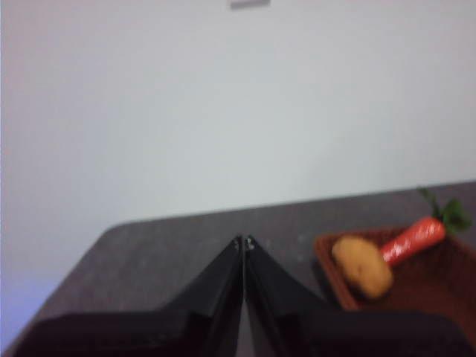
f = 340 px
Does the part of the wicker basket at (435, 282) fall inside the right half of the frame?
yes
Pulling the wicker basket at (435, 282) to centre it in the picture: is the leading edge its left or right side?
left
